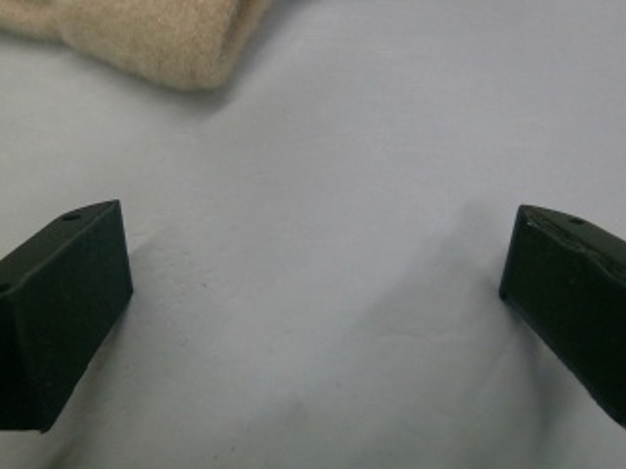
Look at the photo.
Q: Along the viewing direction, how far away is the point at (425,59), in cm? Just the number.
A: 13.6
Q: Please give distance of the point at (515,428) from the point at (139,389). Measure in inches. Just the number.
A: 3.1
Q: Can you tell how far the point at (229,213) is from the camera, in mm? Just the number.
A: 107
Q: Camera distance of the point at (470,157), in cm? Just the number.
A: 12.2
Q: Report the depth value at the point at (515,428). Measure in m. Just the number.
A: 0.091
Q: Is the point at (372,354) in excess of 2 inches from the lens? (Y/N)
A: Y
